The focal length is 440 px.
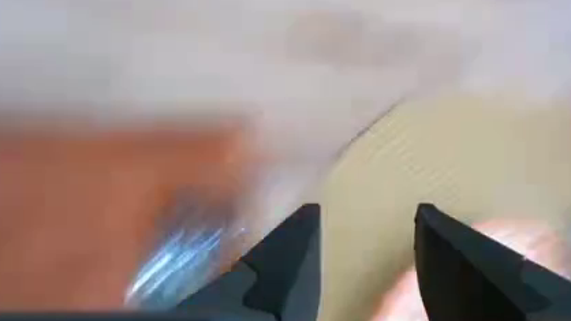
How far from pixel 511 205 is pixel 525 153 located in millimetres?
45

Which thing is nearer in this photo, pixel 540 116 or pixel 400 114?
pixel 400 114

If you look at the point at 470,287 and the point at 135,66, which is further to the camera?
the point at 135,66

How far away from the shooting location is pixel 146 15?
18.6 centimetres

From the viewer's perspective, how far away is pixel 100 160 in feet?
0.565

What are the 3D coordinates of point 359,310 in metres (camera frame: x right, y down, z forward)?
(0.040, 0.080, 0.235)

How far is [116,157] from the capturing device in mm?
175

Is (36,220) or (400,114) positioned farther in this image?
(400,114)

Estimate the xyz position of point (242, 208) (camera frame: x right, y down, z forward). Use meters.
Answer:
(-0.019, 0.022, 0.205)

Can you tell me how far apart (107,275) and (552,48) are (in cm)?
38.1

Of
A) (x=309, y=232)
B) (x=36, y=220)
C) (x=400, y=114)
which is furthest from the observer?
(x=400, y=114)

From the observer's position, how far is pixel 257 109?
21.1cm

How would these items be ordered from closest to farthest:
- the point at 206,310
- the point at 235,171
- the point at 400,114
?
the point at 206,310 < the point at 235,171 < the point at 400,114

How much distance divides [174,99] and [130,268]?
0.228ft

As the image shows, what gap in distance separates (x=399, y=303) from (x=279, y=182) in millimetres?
99

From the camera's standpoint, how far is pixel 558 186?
1.172 ft

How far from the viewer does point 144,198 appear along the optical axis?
0.175 metres

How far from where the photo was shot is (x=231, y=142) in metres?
0.204

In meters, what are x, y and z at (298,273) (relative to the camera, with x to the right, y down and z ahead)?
(0.002, 0.018, 0.070)

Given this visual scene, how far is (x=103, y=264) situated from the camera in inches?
6.61

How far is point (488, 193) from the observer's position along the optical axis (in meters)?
0.305

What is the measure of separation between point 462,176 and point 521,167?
0.076 meters

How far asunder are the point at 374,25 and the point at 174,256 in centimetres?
16.7
